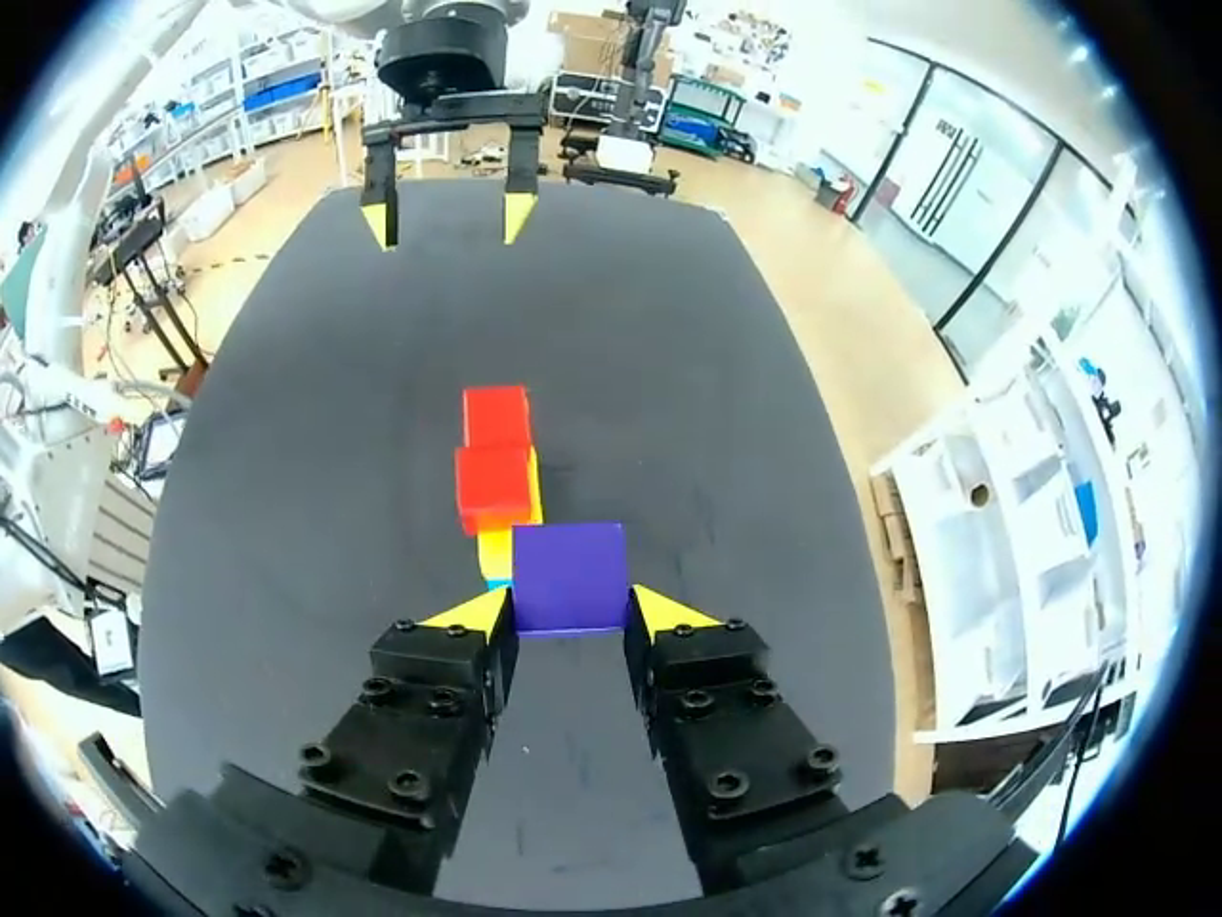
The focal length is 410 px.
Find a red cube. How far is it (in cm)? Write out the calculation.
Location: (493, 411)
Edges: (464, 416), (527, 416)
Size in the image = 527 - 464 = 63 px
Physical size ≈ 2.9 cm
Depth = focal length · physical size / size in the image = 410 · 2.9 / 63 = 18.9 cm
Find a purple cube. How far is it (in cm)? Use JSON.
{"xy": [569, 568], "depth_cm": 9.4}
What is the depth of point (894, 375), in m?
1.794
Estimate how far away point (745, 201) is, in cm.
254.5
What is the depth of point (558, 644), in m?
0.240
